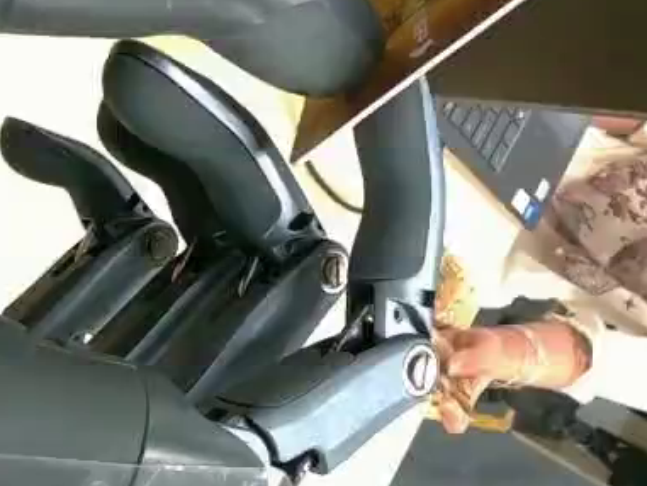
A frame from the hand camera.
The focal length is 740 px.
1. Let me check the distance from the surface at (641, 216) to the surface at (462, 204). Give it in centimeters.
42.6
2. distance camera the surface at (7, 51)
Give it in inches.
12.5
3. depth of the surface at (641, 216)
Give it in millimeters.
904
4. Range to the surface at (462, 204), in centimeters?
59.2
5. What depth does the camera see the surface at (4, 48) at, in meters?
0.317
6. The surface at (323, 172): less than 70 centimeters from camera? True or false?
true
